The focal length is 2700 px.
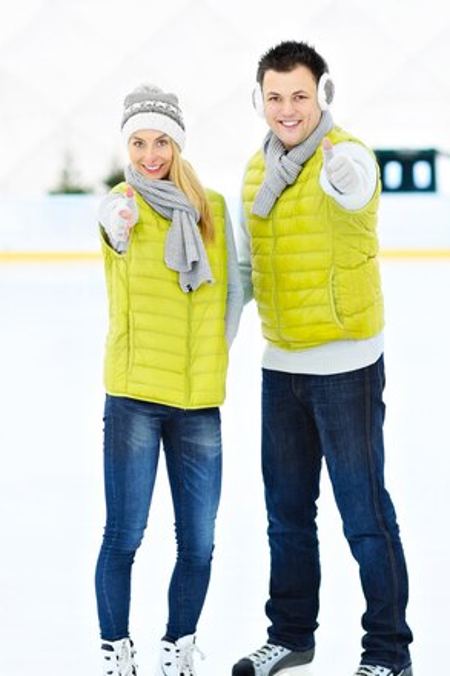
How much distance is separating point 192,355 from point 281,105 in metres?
0.85

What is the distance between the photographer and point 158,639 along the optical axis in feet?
31.6

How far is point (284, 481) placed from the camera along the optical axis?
8881 millimetres

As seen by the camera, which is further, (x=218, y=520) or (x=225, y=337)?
(x=218, y=520)

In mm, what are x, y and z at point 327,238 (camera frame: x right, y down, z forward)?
(313, -302, 8217)

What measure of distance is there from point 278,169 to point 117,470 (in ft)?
3.45

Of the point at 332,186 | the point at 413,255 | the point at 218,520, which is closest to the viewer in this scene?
the point at 332,186

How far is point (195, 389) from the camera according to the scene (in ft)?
26.4

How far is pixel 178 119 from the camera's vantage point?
27.2 ft

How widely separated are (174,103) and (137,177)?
358 mm

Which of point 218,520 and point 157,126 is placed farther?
point 218,520

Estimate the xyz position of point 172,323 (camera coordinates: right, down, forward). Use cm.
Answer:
(-16, -4, 806)

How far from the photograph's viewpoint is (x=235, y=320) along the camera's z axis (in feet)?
27.3

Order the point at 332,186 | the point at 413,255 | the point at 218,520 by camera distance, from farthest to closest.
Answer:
the point at 413,255 → the point at 218,520 → the point at 332,186

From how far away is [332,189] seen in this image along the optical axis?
793cm

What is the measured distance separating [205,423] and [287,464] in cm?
75

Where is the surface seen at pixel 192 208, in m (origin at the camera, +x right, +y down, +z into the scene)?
(-0.10, -0.38, 8.00)

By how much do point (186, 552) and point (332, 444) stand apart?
0.58 m

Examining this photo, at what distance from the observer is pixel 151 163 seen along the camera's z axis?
26.7 feet

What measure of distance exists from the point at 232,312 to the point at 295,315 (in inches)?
8.8

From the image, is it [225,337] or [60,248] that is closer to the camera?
[225,337]

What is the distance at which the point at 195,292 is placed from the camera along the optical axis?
8091 millimetres

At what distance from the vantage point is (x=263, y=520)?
12842mm
